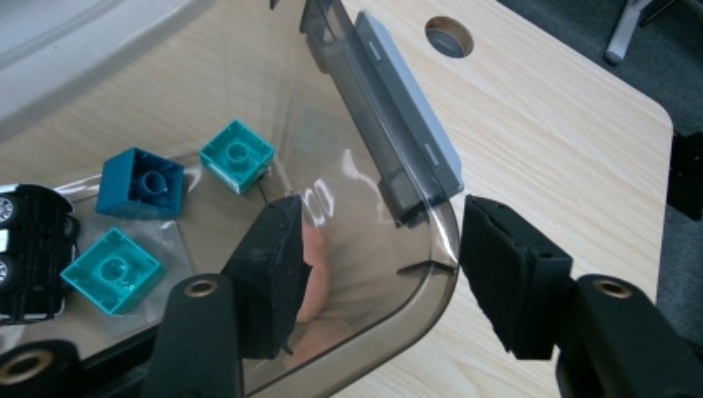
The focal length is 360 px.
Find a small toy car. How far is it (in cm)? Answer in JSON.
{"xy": [40, 229], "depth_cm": 17.0}
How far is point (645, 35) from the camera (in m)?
1.57
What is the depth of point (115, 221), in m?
0.21
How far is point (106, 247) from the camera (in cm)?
18.3
